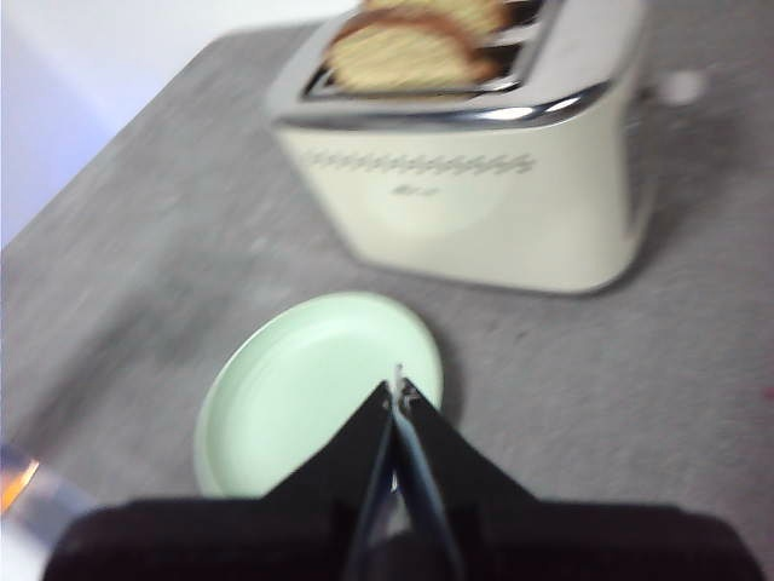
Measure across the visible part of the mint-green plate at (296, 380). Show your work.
Physical size: about 20.2 cm
Opposite edges: (195, 442), (425, 326)
Apparent size = sqrt((425 - 195)^2 + (442 - 326)^2) = 258 px
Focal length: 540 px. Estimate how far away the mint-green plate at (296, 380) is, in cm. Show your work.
Distance = focal length * physical size / apparent size = 540 * 20.2 / 258 = 42.3 cm
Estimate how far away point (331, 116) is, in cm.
35.9
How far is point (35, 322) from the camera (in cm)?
64.5
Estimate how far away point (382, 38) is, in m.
0.327
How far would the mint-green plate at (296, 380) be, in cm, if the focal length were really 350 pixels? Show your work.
Distance = focal length * physical size / apparent size = 350 * 20.2 / 258 = 27.4 cm
